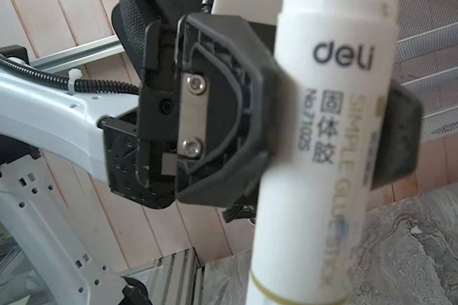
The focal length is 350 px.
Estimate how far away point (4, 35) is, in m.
0.635
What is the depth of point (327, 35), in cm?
6.3
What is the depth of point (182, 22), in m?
0.132
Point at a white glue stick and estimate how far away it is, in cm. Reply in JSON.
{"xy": [336, 35], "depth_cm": 6.3}
